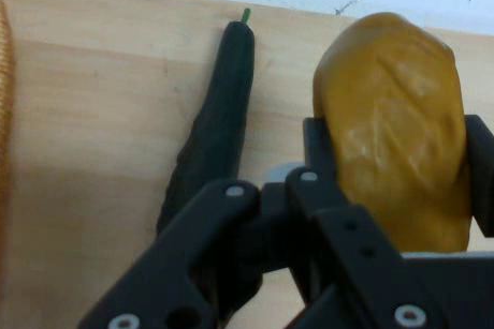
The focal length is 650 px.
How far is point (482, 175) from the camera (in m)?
0.168
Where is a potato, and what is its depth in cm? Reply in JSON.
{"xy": [395, 121], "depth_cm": 17.6}
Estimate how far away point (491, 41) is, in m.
0.408
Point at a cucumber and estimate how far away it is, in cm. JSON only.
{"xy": [213, 132], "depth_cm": 34.1}
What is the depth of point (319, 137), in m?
0.180
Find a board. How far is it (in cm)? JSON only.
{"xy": [84, 99], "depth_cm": 37.5}
